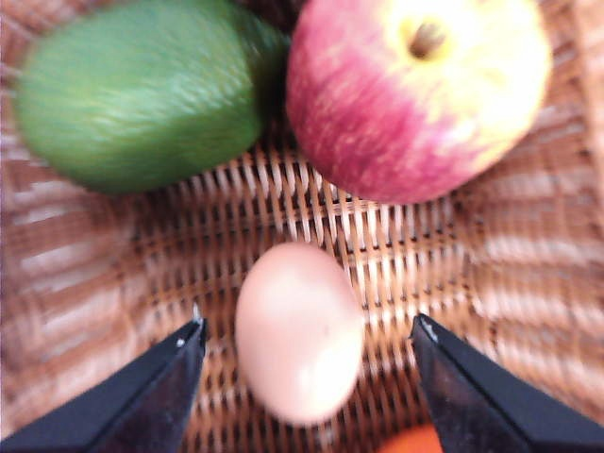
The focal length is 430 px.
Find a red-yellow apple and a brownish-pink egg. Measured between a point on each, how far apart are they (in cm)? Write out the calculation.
Red-yellow apple: pixel (411, 93), depth ≈ 9.7 cm
Brownish-pink egg: pixel (298, 320), depth ≈ 13.1 cm
Offset in the image plane ≈ 6.4 cm
Depth offset = 13.1 - 9.7 = 3.4 cm
Distance = sqrt(offset in the image plane^2 + depth offset^2) = sqrt(6.4^2 + 3.4^2) = 7.2 cm
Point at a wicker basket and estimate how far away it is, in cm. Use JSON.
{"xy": [500, 259], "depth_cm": 15.5}
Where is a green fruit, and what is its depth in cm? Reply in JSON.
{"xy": [149, 92], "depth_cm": 11.3}
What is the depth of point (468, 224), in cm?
16.5
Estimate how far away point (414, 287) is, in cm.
17.3
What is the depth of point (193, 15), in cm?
11.5
